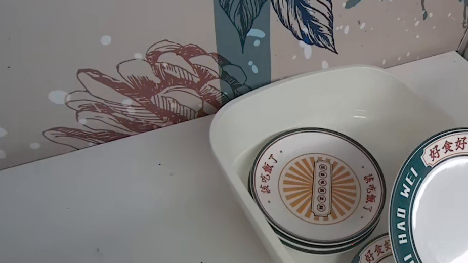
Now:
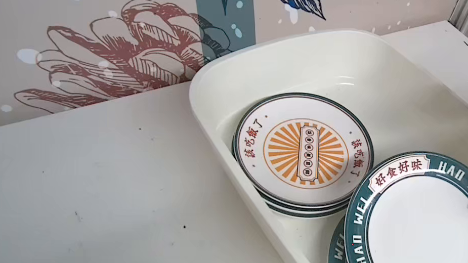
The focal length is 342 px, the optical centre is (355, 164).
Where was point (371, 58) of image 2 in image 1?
[382, 93]
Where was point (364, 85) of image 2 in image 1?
[375, 119]
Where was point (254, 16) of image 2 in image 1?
[270, 53]
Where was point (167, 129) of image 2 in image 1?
[185, 164]
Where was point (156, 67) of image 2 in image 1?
[176, 103]
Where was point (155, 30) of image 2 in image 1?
[176, 69]
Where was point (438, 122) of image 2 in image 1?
hidden
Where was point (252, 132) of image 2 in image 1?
[268, 168]
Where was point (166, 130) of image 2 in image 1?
[184, 165]
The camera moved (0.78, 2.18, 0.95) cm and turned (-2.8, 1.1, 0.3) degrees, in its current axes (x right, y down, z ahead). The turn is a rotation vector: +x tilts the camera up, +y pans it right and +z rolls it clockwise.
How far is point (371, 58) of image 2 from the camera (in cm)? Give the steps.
Match in image 1: (382, 93)
Lens distortion: small, but non-square pixels can throw off triangulation
Depth ≈ 55.1 cm
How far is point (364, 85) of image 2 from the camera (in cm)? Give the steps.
Match in image 1: (375, 119)
Lens distortion: small, but non-square pixels can throw off triangulation
Depth ≈ 56.9 cm
